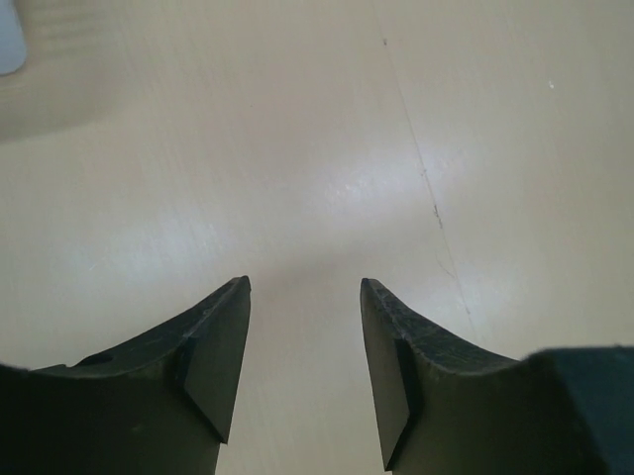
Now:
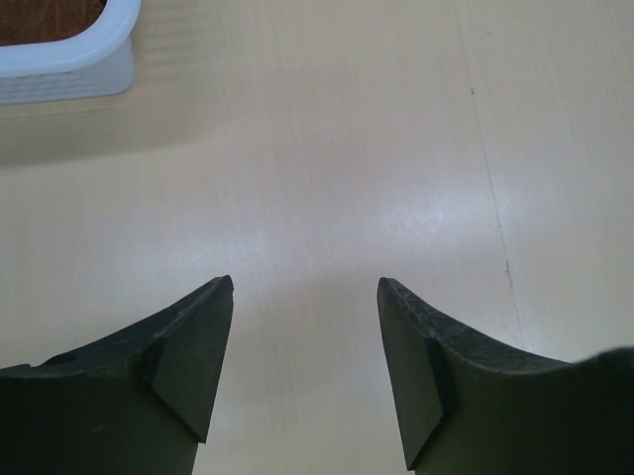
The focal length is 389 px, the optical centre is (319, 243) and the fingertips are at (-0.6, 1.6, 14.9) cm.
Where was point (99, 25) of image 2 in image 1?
out of view
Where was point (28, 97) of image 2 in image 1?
out of view
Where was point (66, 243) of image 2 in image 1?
out of view
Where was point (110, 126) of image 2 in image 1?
[10, 109]
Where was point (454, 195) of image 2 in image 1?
[380, 150]
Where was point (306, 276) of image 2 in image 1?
[250, 255]
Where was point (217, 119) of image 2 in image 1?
[129, 92]
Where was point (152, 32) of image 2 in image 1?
[40, 2]
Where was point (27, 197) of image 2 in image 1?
out of view
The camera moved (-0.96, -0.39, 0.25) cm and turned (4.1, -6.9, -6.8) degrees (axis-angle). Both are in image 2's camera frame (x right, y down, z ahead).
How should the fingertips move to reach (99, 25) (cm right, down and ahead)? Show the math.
Match in image 1: out of view, so can't triangulate
Depth by eye ≈ 17.1 cm
Right of the camera ≈ -9.8 cm
Down from the camera ≈ -9.7 cm
From the fingertips = (right, down, depth) - fingertips = (-9.8, -9.7, 17.1) - (-0.6, 1.6, 14.9) = (-9.2, -11.3, 2.2) cm
Would the fingertips close on that exact spot? no
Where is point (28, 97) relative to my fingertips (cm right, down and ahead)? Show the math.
Match in image 1: out of view, so can't triangulate
Depth by eye ≈ 25.8 cm
Right of the camera ≈ -19.6 cm
Down from the camera ≈ -9.8 cm
From the fingertips = (right, down, depth) - fingertips = (-19.6, -9.8, 25.8) - (-0.6, 1.6, 14.9) = (-19.0, -11.4, 10.9) cm
Would the fingertips close on that exact spot? no
